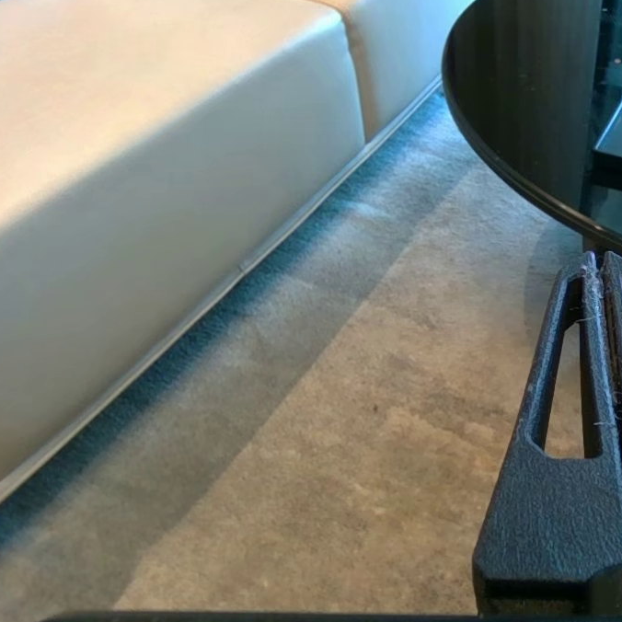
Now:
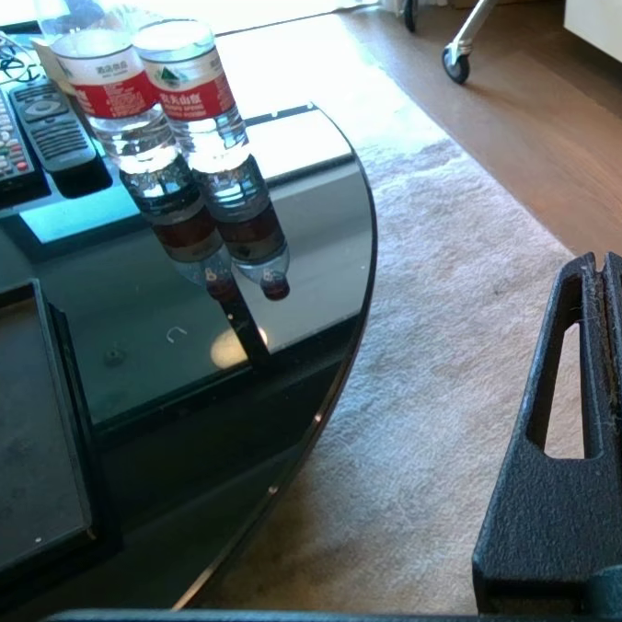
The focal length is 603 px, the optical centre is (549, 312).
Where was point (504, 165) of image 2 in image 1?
out of view
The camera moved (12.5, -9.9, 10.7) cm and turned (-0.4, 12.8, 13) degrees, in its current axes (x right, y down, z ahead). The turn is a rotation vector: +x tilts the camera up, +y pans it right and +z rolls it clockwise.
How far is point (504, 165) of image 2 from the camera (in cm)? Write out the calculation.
Match in image 1: out of view, so can't triangulate
Depth ~ 142.7 cm
